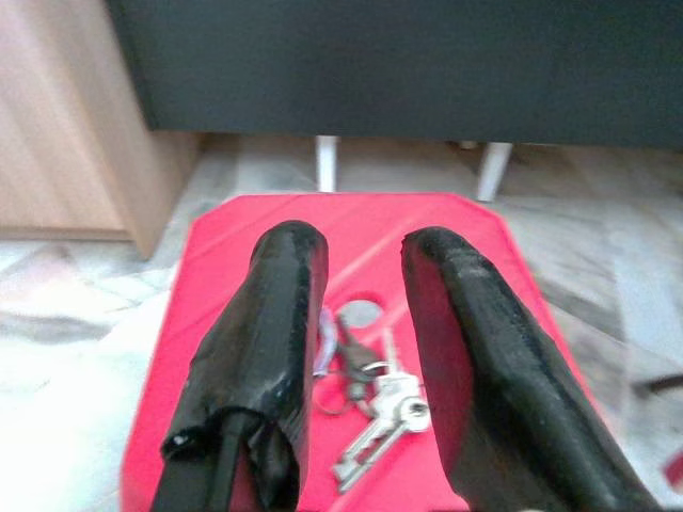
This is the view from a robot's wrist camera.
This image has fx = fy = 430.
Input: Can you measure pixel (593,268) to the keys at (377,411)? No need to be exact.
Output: about 0.93 meters
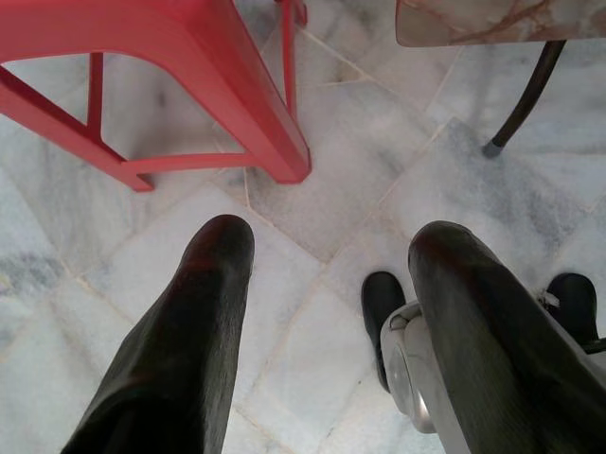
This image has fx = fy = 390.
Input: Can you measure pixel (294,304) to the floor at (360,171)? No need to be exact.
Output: about 0.26 meters
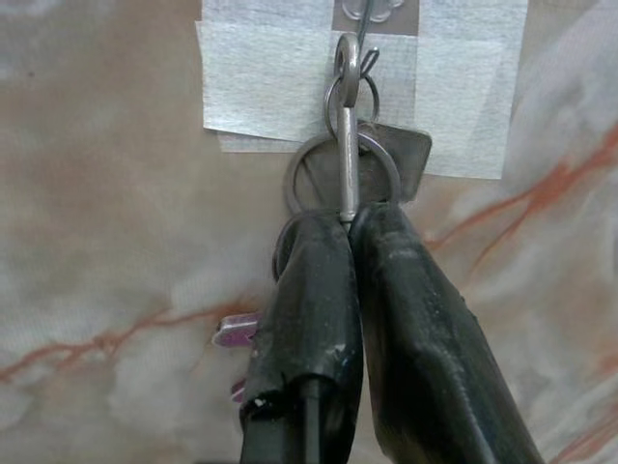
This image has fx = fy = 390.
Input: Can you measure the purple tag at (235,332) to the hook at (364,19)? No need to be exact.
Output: about 0.10 meters
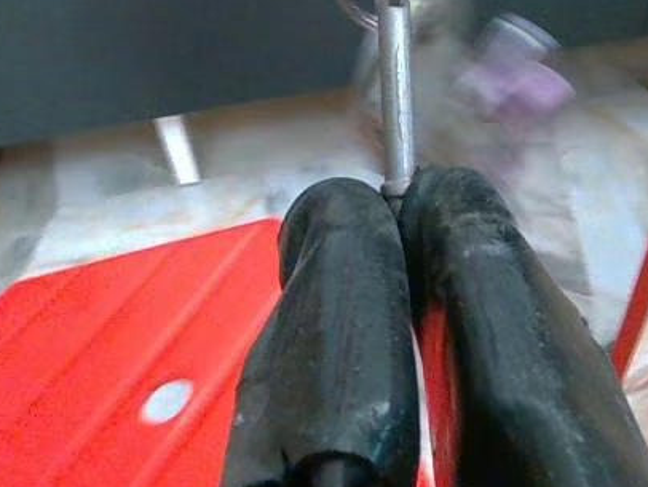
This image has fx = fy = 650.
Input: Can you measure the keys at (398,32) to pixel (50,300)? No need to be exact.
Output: about 0.42 meters
